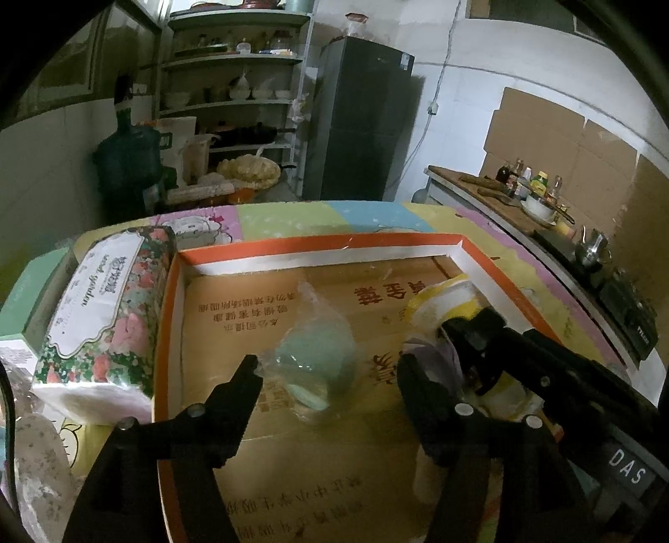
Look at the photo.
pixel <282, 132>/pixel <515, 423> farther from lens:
pixel <282, 132>
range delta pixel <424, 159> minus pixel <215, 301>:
152.3cm
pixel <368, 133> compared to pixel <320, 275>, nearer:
pixel <320, 275>
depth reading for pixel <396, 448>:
12.3cm
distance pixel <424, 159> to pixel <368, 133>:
47.7cm
